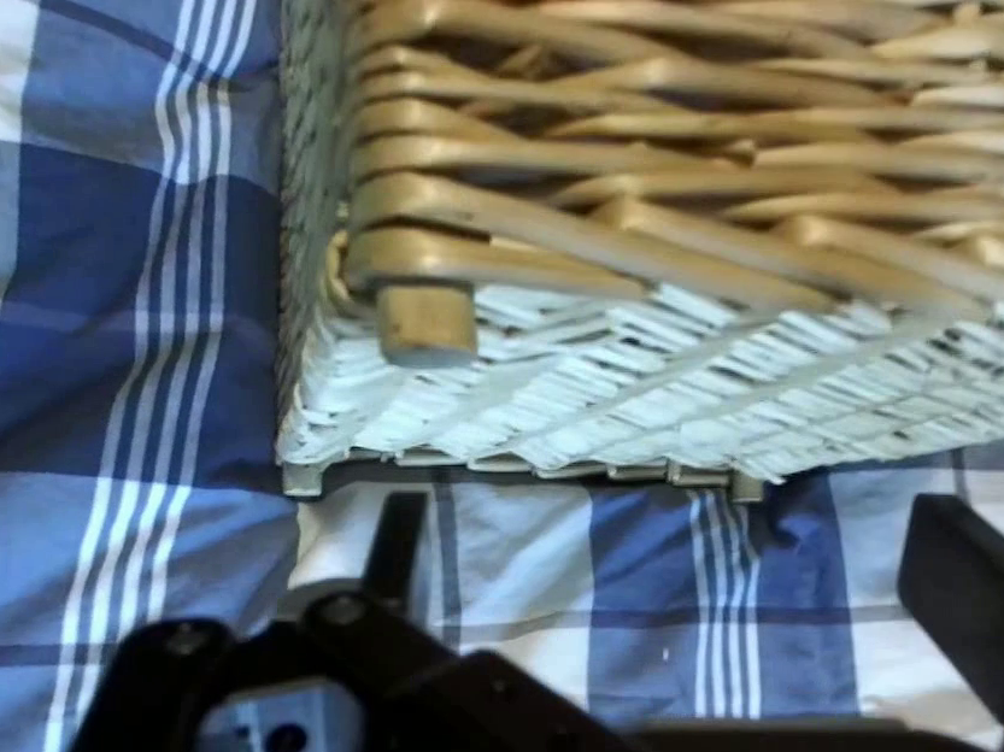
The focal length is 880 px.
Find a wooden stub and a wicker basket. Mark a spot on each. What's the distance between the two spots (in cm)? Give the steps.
Wooden stub: at (427, 329), depth ≈ 15.6 cm
Wicker basket: at (759, 239), depth ≈ 17.1 cm
Gap across the image ≈ 6.6 cm
Depth gap = 17.1 - 15.6 = 1.5 cm
Total distance = sqrt(gap across the image^2 + depth gap^2) = sqrt(6.6^2 + 1.5^2) = 6.8 cm
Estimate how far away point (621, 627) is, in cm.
43.2
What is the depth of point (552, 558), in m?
0.436
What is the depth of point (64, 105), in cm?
39.7
